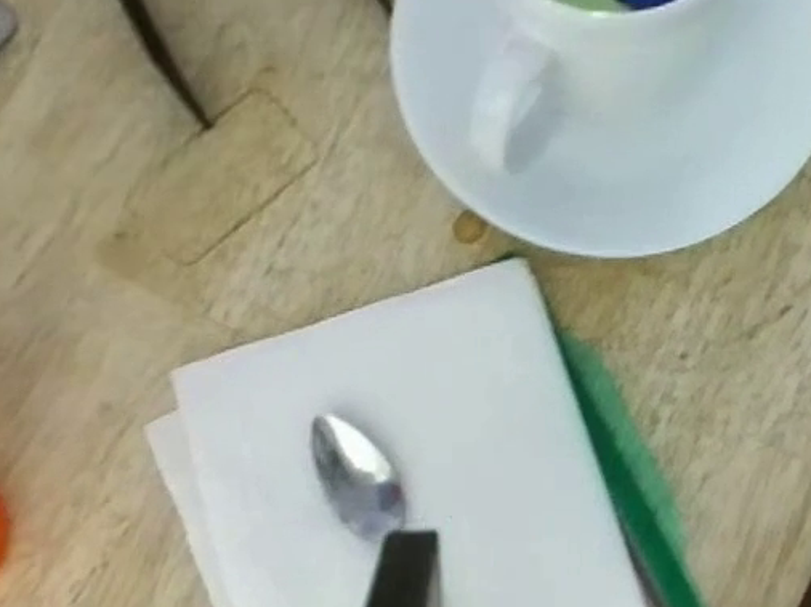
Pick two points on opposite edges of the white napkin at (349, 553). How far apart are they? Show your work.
True size ≈ 15.3 cm
Endpoints: (212, 601), (597, 468)
Size in the image = √((597 − 212)² + (601 − 468)²) = 407 px
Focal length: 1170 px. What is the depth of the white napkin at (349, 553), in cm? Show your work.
Distance from the camera = focal length × true size / size in the image = 1170 × 15.3 / 407 = 44.0 cm
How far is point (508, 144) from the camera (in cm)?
42.9
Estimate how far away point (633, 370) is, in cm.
45.7
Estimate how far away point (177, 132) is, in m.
0.47
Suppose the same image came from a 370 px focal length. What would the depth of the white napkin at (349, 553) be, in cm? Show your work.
Distance from the camera = focal length × true size / size in the image = 370 × 15.3 / 407 = 13.9 cm
